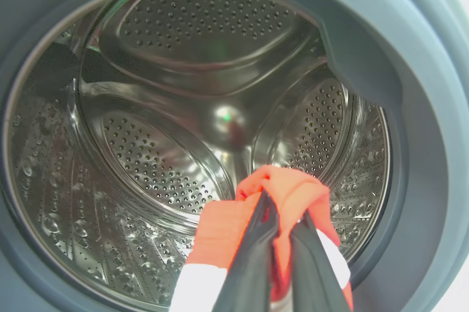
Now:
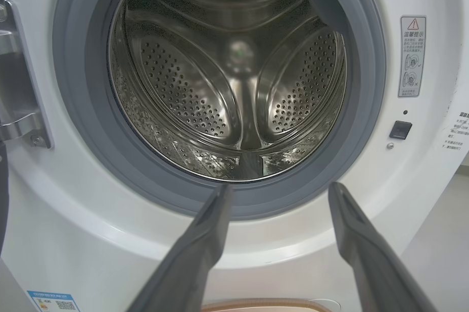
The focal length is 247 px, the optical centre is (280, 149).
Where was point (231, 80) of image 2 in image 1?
[217, 151]
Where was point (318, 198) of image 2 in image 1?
out of view
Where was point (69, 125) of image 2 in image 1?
out of view
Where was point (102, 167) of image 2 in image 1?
out of view
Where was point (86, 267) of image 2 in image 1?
out of view
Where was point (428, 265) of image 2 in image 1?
out of view
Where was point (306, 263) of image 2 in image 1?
out of view
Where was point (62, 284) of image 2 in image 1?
out of view
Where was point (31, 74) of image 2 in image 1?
out of view
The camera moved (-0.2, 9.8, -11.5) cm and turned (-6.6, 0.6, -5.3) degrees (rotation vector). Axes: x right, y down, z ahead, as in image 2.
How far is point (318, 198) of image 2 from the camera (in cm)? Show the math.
In image 1: out of view, so can't triangulate
Estimated depth: about 33.4 cm
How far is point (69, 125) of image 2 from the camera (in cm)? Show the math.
In image 1: out of view, so can't triangulate
Estimated depth: about 24.6 cm
